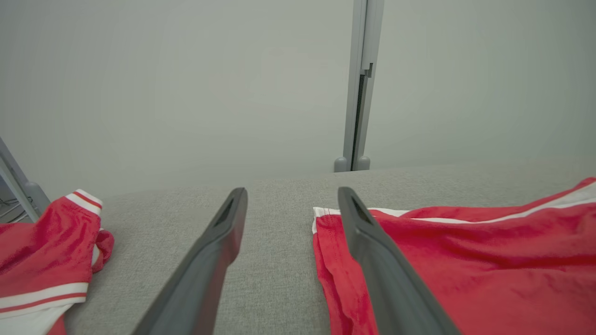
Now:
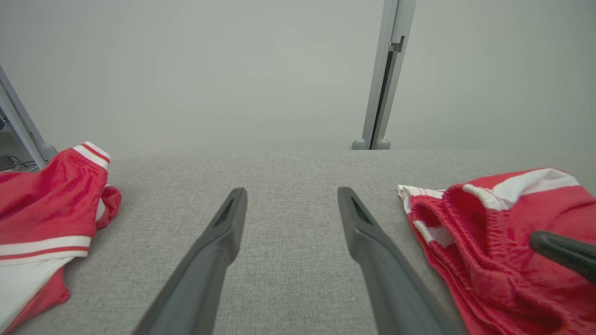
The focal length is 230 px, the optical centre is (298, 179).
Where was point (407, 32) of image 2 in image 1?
[375, 60]
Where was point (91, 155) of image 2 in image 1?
[83, 203]
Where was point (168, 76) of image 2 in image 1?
[152, 110]
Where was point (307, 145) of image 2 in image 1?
[291, 167]
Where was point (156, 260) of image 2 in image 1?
[151, 300]
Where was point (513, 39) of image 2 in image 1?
[472, 59]
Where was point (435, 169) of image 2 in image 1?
[406, 188]
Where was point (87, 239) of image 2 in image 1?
[85, 285]
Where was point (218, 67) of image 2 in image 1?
[201, 99]
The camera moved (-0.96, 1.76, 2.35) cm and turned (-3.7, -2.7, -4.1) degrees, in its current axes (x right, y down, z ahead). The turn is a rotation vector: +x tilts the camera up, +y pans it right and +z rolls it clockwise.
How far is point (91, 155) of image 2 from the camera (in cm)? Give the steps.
Same point in image 1: (83, 203)
Lens distortion: too large to triangulate
Depth ≈ 21.8 cm
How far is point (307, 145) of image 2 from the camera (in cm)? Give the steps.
Same point in image 1: (291, 167)
Lens distortion: small
With the camera's turn undone = (291, 167) rotated by (3.7, 2.7, 4.1) degrees = (303, 152)
Shift in y = 152 - 145 = 7 px, too small to triangulate
Depth ≈ 69.4 cm
